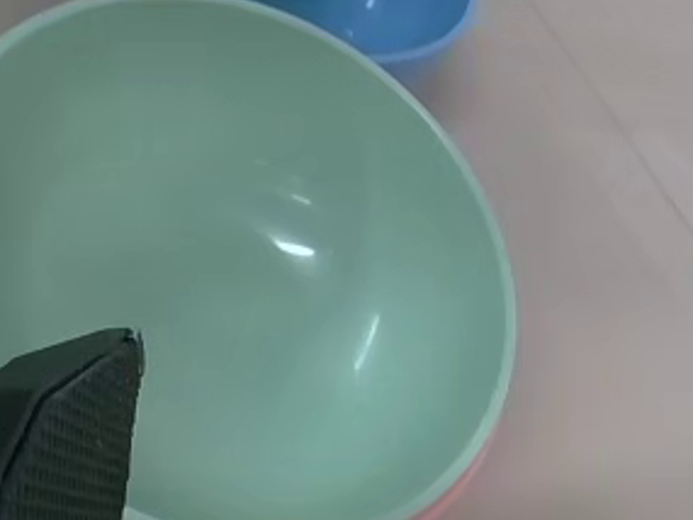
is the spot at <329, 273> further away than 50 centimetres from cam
no
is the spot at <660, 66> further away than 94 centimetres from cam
no
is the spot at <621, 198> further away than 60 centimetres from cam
no
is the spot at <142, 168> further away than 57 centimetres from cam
no
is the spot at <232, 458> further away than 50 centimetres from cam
no
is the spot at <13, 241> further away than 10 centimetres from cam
yes
